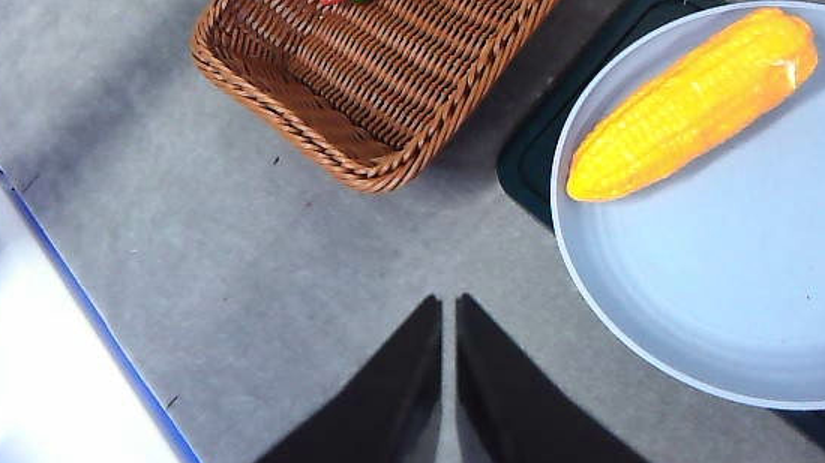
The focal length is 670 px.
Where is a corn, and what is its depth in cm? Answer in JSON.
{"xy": [752, 65], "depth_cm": 31.4}
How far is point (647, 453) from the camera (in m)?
0.316
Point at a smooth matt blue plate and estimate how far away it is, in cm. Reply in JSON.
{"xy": [755, 273], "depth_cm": 32.2}
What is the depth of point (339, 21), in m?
0.457
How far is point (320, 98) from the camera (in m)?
0.437
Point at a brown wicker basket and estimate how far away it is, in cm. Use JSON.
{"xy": [368, 86], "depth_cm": 43.1}
